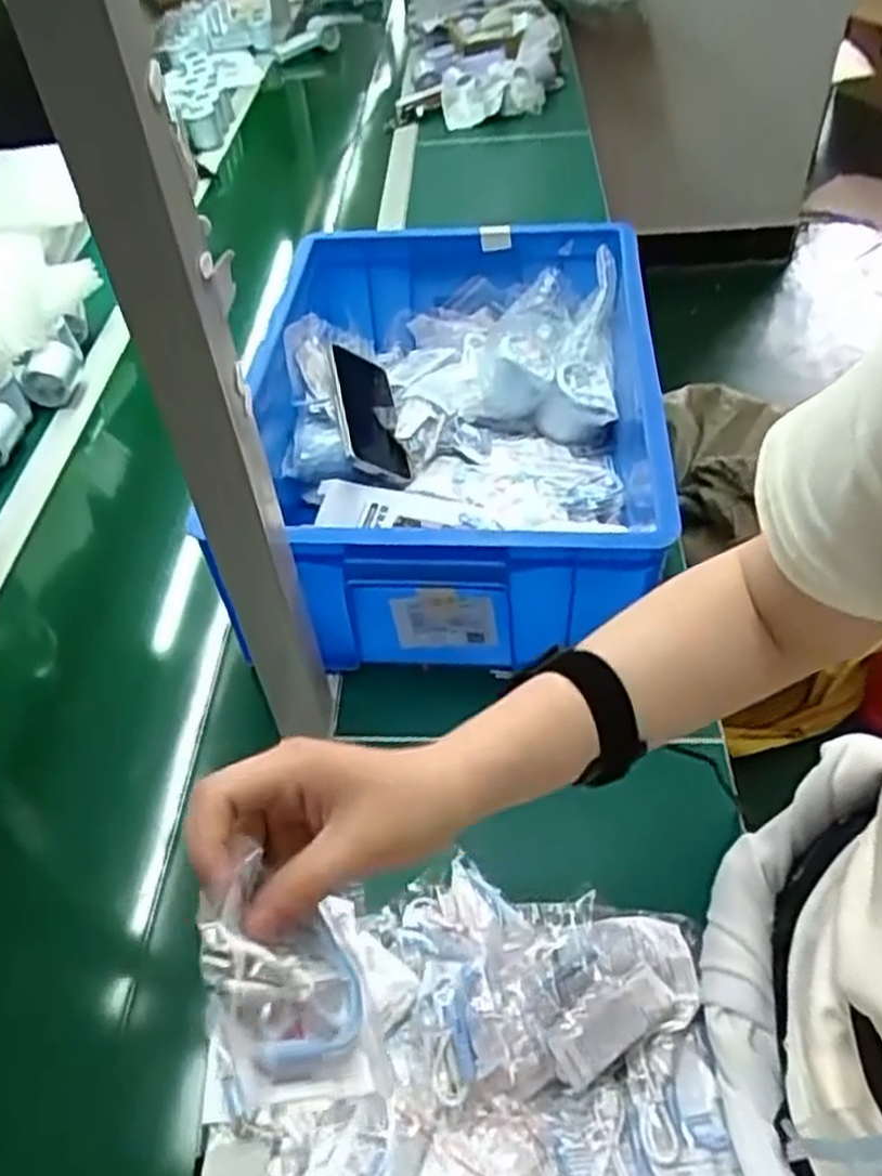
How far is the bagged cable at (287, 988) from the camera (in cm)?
29.0
